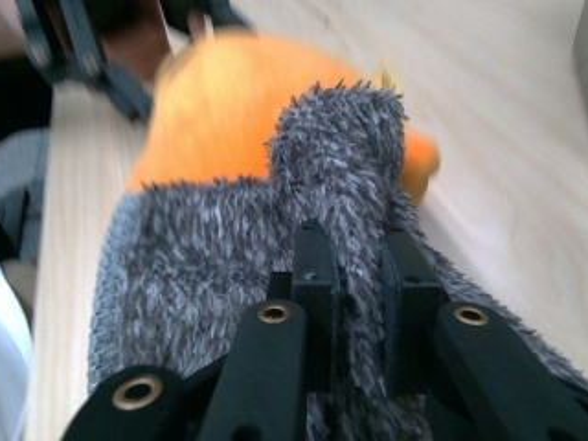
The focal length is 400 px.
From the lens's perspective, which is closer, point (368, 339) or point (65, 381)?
point (368, 339)

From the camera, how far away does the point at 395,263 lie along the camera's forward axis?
79mm

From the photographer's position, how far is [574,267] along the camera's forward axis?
0.179 meters

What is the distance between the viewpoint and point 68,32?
20.7 centimetres

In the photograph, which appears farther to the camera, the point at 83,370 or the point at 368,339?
the point at 83,370

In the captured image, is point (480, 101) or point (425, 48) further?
point (425, 48)

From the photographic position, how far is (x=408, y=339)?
74 millimetres

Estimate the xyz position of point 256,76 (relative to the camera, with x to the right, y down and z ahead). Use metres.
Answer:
(-0.014, -0.056, 0.155)

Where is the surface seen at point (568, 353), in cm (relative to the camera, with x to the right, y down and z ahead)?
(11.1, 5.4, 15.6)

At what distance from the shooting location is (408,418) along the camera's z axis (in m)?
0.077

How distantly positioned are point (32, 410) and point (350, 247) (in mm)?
176

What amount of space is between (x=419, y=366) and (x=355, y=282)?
21 millimetres

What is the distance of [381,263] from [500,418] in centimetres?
4.4

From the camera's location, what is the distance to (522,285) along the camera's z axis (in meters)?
0.178

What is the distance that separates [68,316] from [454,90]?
280 millimetres

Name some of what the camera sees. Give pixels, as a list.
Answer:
- grey fuzzy cloth (195, 267)

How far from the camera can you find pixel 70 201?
27.0 cm

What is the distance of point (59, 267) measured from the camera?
0.766 feet
